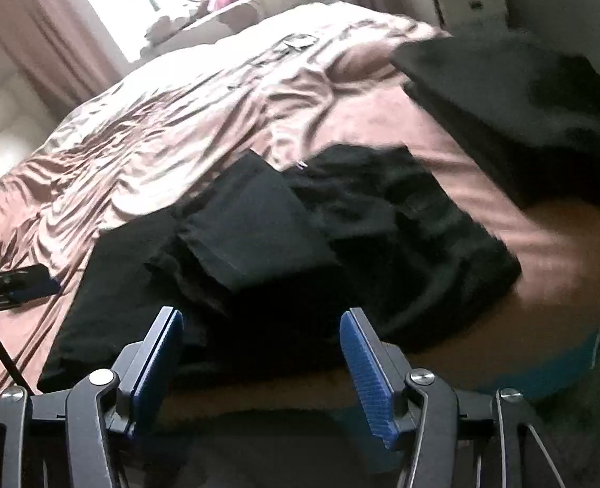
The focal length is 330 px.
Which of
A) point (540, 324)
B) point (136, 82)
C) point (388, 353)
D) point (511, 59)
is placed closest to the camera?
point (388, 353)

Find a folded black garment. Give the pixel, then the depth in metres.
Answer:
(530, 112), 0.267 metres

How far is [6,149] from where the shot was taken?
1.149 m

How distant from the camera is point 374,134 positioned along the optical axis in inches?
17.68

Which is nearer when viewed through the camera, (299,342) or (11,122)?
(299,342)

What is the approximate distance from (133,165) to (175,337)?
69.3cm

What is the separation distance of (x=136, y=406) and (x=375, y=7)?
6.053 feet

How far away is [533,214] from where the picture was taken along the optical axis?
27.9cm

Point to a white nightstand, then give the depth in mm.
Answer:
(466,1), 1184 mm

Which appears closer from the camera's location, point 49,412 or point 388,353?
point 49,412

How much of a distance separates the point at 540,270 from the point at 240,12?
1.615 metres

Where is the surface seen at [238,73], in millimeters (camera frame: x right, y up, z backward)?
(-156, 461, -823)

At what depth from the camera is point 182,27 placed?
4.487ft

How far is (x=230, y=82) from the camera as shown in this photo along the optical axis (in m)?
0.792

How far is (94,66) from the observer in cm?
124.3

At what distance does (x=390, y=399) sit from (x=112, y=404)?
0.068 meters

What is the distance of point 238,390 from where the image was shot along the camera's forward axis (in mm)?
258

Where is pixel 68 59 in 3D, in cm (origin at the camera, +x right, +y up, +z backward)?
(-110.9, 90.8, -118.5)

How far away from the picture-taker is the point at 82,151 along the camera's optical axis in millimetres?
942
